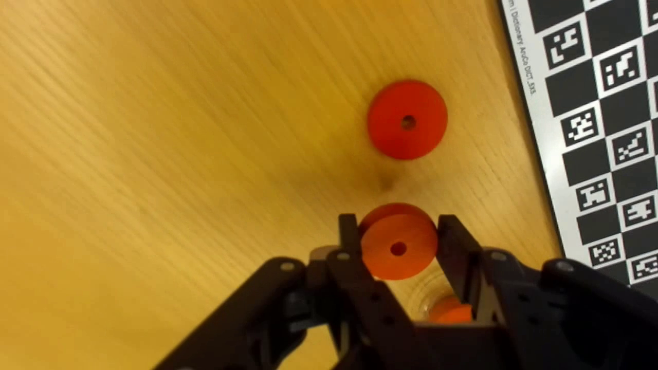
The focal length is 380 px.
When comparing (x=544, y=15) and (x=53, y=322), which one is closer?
(x=544, y=15)

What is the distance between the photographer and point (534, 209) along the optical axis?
0.672ft

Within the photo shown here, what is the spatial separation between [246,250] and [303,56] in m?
0.11

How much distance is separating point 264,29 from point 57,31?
0.09 metres

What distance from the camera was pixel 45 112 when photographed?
0.570ft

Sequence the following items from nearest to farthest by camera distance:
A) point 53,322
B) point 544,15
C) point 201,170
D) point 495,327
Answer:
point 495,327 → point 544,15 → point 201,170 → point 53,322

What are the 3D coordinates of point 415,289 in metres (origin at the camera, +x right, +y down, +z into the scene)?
(0.050, 0.061, 0.226)

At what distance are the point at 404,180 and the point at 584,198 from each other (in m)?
0.09

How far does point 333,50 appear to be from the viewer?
0.17 metres

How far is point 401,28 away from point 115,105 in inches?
5.25

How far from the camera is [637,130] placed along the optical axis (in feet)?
0.58

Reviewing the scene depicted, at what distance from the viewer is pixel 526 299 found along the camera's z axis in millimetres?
97

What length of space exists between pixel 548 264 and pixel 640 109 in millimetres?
108

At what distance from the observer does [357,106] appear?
0.581ft

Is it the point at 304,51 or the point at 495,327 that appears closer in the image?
the point at 495,327

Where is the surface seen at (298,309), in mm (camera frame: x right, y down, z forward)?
(-10, 37, 116)

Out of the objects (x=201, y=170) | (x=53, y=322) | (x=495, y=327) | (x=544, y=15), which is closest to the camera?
(x=495, y=327)

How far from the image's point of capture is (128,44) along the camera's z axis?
162 mm

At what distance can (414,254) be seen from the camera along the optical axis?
0.17m

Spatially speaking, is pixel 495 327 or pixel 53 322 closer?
pixel 495 327

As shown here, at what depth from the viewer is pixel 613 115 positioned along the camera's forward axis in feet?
0.57

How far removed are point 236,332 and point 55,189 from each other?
15.7cm

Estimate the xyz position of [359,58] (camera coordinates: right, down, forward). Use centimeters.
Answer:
(1.3, -5.8, 16.8)
